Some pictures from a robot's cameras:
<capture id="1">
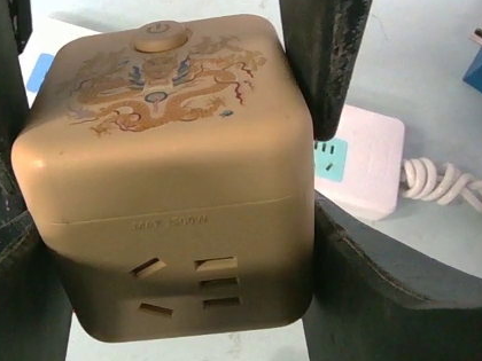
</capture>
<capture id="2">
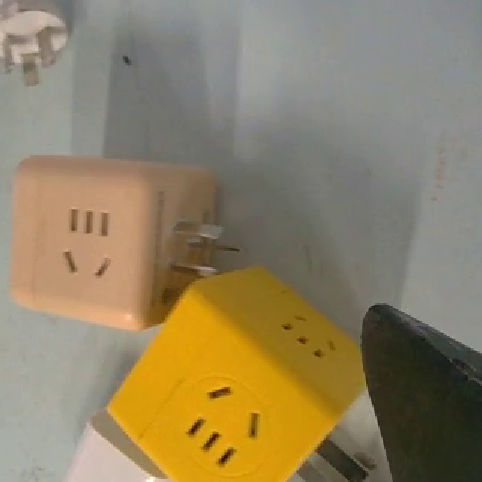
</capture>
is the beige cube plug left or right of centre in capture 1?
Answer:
left
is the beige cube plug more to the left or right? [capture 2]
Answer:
left
